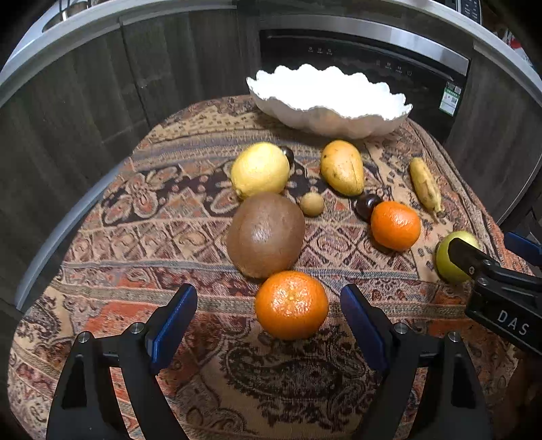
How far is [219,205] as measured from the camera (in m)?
0.206

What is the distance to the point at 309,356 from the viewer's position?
0.120 metres

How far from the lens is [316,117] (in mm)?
223

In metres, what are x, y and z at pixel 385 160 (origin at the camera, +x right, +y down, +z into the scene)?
(0.162, -0.096, 0.246)

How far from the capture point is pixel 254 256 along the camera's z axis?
13.3 centimetres

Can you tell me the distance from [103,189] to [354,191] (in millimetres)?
501

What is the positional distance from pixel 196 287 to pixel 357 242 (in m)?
0.142

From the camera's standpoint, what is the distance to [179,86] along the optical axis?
398 millimetres

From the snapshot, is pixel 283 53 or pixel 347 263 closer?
pixel 347 263

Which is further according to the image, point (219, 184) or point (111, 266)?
point (219, 184)

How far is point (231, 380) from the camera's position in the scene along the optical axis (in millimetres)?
112

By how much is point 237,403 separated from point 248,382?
0.059 feet

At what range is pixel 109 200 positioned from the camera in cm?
22.5

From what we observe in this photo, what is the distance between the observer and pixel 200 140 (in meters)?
0.292

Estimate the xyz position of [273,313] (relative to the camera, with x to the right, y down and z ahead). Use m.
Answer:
(0.003, 0.048, 0.113)

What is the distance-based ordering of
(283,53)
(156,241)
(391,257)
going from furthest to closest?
(283,53) → (156,241) → (391,257)

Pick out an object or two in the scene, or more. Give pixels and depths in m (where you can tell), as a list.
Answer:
- small tan round fruit (312, 204): 0.185 m
- black built-in oven (366, 58)
- yellow lemon (260, 169): 0.175 m
- brown kiwi (266, 235): 0.135 m

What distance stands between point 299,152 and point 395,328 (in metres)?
0.244
